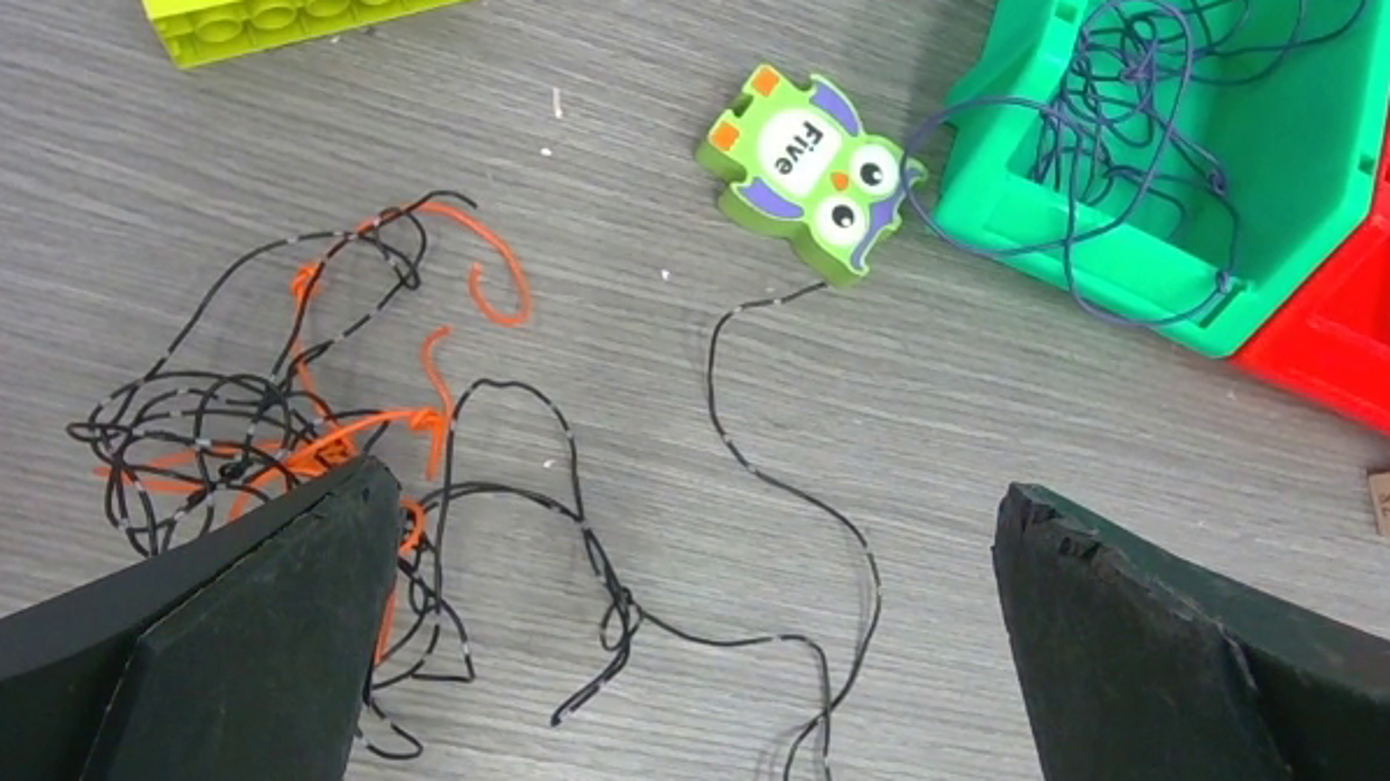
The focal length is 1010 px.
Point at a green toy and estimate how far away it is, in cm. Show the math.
Pixel: (814, 189)
Opposite edges: (724, 112), (896, 227)
Span in the image = sqrt((896 - 724)^2 + (227 - 112)^2) = 207 px
Physical span ≈ 6.9 cm
Depth = focal length * physical span / span in the image = 1010 * 6.9 / 207 = 33.7 cm
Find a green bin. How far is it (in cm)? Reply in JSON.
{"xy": [1286, 129], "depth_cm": 35.0}
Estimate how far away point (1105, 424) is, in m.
0.367
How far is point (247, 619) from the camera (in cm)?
9.9
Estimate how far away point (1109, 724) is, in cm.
10.6
